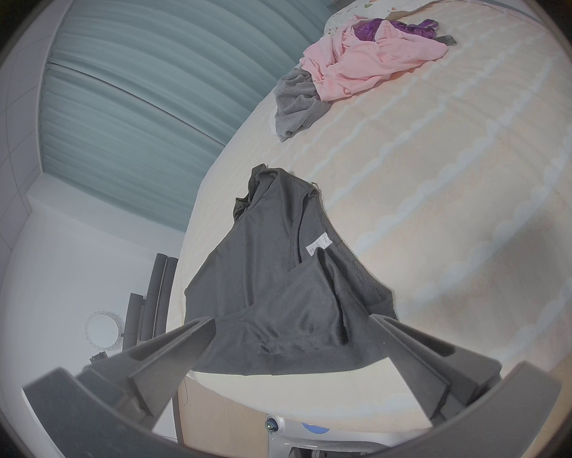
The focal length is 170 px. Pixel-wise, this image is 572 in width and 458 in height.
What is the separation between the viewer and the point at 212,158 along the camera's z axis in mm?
1612

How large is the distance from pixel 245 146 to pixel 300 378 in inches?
31.65

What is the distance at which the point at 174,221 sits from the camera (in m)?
2.324

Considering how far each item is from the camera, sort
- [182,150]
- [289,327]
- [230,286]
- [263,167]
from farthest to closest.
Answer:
[182,150] → [263,167] → [230,286] → [289,327]

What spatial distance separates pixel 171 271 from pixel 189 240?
64.00 inches

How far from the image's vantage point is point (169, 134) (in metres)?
1.317

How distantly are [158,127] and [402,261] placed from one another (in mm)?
2005

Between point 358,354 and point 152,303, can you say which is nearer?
point 358,354

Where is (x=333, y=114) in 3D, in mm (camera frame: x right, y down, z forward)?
(95, -230, 295)

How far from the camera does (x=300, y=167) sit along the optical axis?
1.000 feet

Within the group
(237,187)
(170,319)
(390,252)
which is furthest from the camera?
(170,319)

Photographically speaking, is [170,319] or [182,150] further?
[182,150]

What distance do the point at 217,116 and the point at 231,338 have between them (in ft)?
5.447

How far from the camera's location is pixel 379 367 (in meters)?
0.105

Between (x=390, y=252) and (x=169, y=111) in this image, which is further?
(x=169, y=111)

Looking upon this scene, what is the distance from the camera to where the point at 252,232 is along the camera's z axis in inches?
13.03

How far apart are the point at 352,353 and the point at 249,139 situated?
2.644 feet

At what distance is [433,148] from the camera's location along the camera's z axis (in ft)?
0.448

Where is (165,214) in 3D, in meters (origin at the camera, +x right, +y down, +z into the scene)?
(-1.793, -0.233, 2.180)

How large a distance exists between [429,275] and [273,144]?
18.43 inches

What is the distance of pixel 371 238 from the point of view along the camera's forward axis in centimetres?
16.4

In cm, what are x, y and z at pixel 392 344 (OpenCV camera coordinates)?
(4.9, 5.2, 5.8)

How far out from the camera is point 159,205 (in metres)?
2.032
